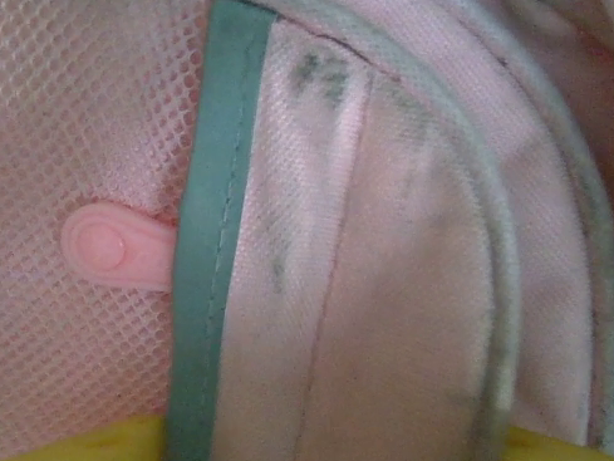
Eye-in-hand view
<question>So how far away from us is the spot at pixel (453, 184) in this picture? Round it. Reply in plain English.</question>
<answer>The spot at pixel (453, 184) lies at roughly 3 inches from the camera.</answer>
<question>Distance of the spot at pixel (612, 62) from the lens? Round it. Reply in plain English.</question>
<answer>From the lens, the spot at pixel (612, 62) is about 4 inches away.</answer>
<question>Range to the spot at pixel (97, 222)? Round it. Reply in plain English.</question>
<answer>The estimated depth of the spot at pixel (97, 222) from the camera is 3 inches.</answer>
